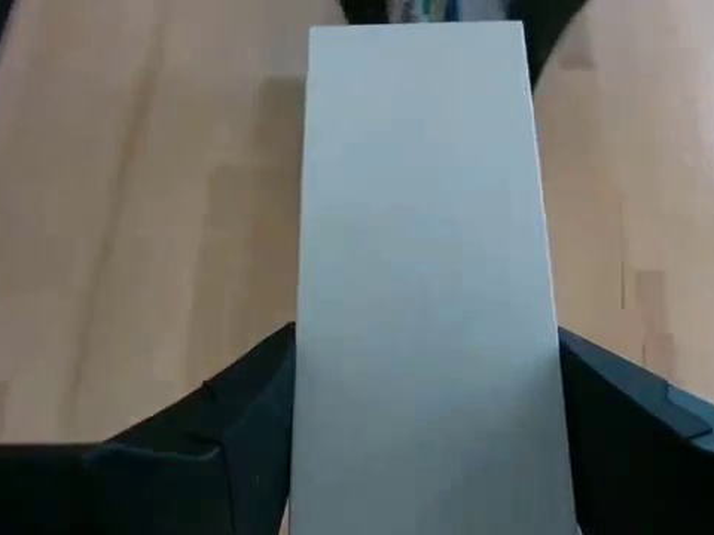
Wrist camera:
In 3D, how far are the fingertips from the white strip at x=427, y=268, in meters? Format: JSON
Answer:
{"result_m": 0.026}
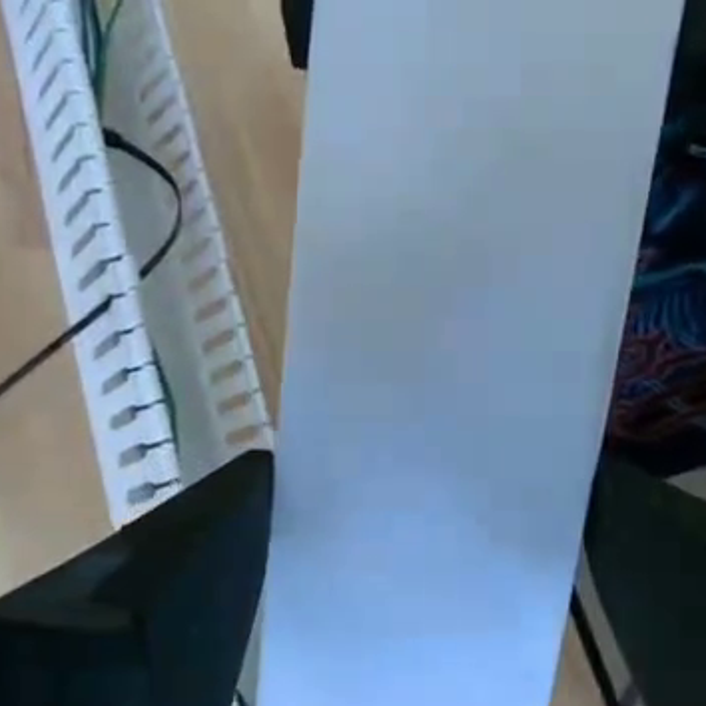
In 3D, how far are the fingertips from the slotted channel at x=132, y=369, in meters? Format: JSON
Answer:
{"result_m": 0.153}
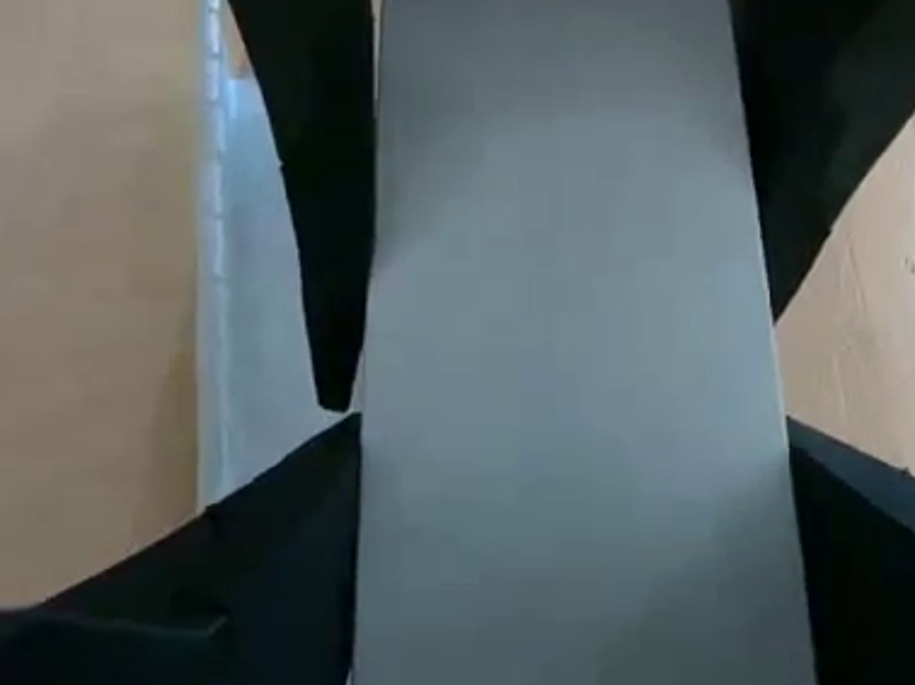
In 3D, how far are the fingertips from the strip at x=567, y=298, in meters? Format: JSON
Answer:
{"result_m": 0.028}
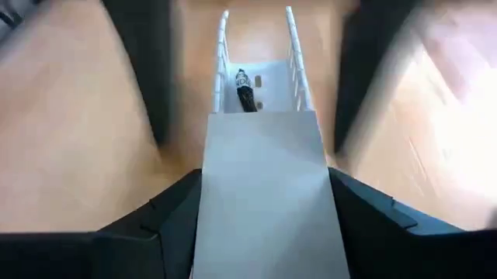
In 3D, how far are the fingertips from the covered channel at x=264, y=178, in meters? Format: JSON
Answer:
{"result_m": 0.017}
